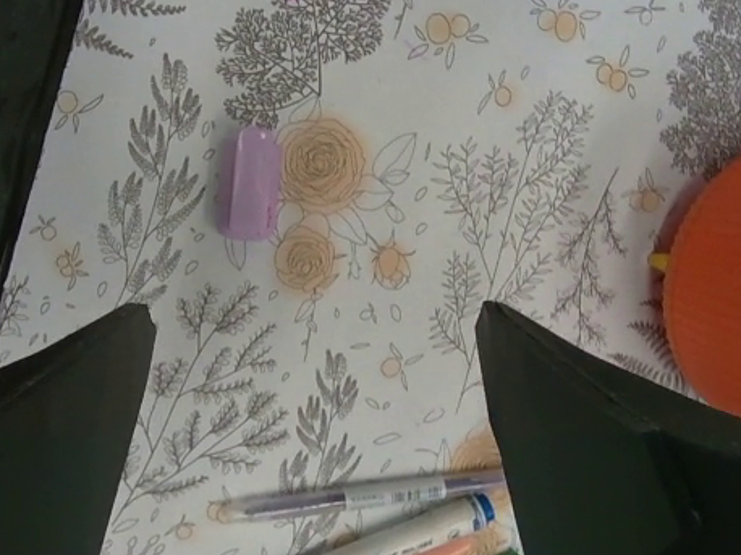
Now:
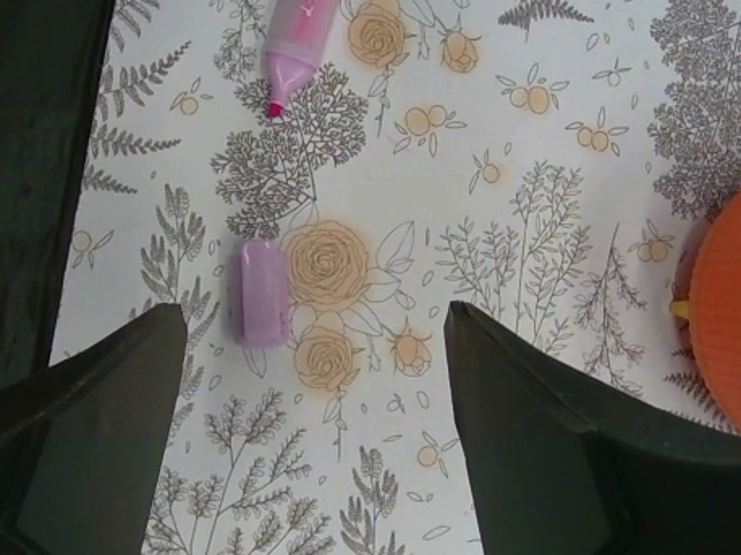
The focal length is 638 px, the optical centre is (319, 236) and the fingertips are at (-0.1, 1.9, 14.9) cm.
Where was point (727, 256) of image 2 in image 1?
[720, 218]
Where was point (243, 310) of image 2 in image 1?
[230, 200]
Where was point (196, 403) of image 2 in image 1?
[170, 286]
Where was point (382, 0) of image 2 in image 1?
out of view
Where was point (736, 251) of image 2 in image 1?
[731, 215]
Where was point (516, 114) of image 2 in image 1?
[541, 37]
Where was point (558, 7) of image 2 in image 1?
out of view
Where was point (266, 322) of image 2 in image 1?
[252, 215]
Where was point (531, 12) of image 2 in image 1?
out of view
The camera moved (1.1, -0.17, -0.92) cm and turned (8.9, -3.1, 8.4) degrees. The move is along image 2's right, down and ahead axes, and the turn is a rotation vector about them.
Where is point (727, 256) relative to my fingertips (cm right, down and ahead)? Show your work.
In image 1: (720, 218)
Lens distortion: small
Without the rotation = (720, 218) rotated by (-8.9, 3.1, -8.4) degrees = (770, 255)
Disparity in x = 770 - 727 = 43 px
Pixels from centre = 770 - 319 = 451 px
Depth = (focal length * move right - pixels from centre * move ahead) / disparity = (638 * 1.1 - 451 * (-0.92)) / 43 = (701.8 - (-414.92)) / 43 = 1116.72 / 43 = 26.0 cm
Right of the camera: about 16.8 cm
Down from the camera: about 0.8 cm
Offset = (right, down, depth) - fingertips = (16.8, 0.8, 26.0) - (-0.1, 1.9, 14.9) = (16.9, -1.1, 11.1) cm
Would closing now pinch that exact spot? no
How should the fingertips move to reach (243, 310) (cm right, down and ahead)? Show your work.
In image 1: (230, 200)
Lens distortion: small
Without the rotation = (230, 200) rotated by (-8.9, 3.1, -8.4) degrees = (268, 310)
Disparity in x = 268 - 243 = 25 px
Pixels from centre = 268 - 319 = -51 px
Depth = (focal length * move right - pixels from centre * move ahead) / disparity = (638 * 1.1 - (-51) * (-0.92)) / 25 = (701.8 - 46.92) / 25 = 654.88 / 25 = 26.2 cm
Right of the camera = (x - centre x) * depth / focal length = (243 - 319) * 26.2 / 638 = -3.1 cm
Down from the camera = (y - centre y) * depth / focal length = (310 - 236) * 26.2 / 638 = 3.0 cm
Offset = (right, down, depth) - fingertips = (-3.1, 3.0, 26.2) - (-0.1, 1.9, 14.9) = (-3.0, 1.1, 11.3) cm
Would closing now pinch that exact spot? no
